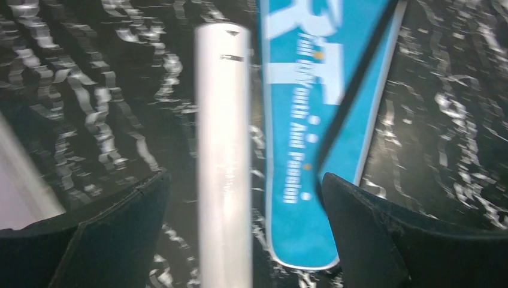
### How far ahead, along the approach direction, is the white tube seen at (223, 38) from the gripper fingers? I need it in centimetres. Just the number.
19.8

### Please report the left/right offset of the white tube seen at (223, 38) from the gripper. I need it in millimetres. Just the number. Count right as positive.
-28

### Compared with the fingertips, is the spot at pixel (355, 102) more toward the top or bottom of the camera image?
top

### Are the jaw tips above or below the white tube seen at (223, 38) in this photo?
below

